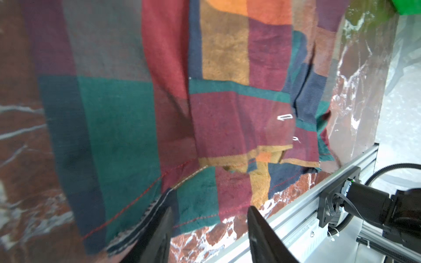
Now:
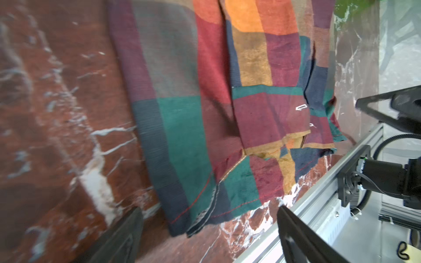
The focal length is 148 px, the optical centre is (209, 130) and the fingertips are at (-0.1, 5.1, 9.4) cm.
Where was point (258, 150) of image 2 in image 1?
[215, 162]
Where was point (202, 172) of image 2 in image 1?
[141, 179]
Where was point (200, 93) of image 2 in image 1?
[152, 79]
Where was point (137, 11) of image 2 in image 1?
out of view
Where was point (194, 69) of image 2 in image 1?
[139, 46]
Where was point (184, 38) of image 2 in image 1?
[126, 0]
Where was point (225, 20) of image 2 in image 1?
out of view
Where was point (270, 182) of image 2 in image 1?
[236, 196]
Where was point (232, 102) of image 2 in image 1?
[188, 97]
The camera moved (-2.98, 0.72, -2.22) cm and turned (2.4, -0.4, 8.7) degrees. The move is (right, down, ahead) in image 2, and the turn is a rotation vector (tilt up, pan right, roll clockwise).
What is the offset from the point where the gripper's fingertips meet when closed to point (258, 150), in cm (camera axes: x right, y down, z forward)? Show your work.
Same point in image 1: (215, 162)
Lens distortion: small
Corrected for the turn = (215, 162) rotated by (-2.4, 0.4, -8.7) degrees = (221, 167)
Shift in x = 221 - 258 = -37 px
Pixels from centre = 221 - 209 = 12 px
Depth = (focal length · move right - pixels from centre · move ahead) / shift = (148 · (-2.98) - 12 · (-2.22)) / (-37) = (-441.04 - (-26.64)) / (-37) = -414.4 / (-37) = 11.2 cm
Right of the camera = (x - centre x) · depth / focal length = (258 - 209) · 11.2 / 148 = 3.7 cm
Down from the camera = (y - centre y) · depth / focal length = (150 - 130) · 11.2 / 148 = 1.5 cm
Offset = (right, down, depth) - fingertips = (3.7, 1.5, 11.2) - (-0.1, 5.1, 9.4) = (3.8, -3.6, 1.8) cm
Between the fingers? no
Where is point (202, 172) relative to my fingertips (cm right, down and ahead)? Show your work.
Same point in image 1: (141, 179)
Lens distortion: small
Corrected for the turn = (141, 179) rotated by (-2.4, 0.4, -8.7) degrees = (150, 196)
Shift in x = 150 - 202 = -52 px
Pixels from centre = 150 - 209 = -59 px
Depth = (focal length · move right - pixels from centre · move ahead) / shift = (148 · (-2.98) - (-59) · (-2.22)) / (-52) = (-441.04 - 130.98) / (-52) = -572.02 / (-52) = 11.0 cm
Right of the camera ≈ -0.5 cm
Down from the camera ≈ 2.9 cm
Offset = (right, down, depth) - fingertips = (-0.5, 2.9, 11.0) - (-0.1, 5.1, 9.4) = (-0.4, -2.2, 1.6) cm
Between the fingers? no
